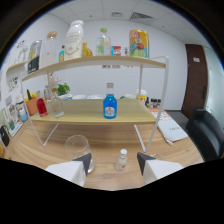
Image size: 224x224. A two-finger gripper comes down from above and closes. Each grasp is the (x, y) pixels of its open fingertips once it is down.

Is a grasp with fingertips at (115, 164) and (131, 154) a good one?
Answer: Yes

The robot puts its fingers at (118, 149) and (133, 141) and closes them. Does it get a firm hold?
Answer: No

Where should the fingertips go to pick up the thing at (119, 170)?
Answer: [[113, 162], [130, 153]]

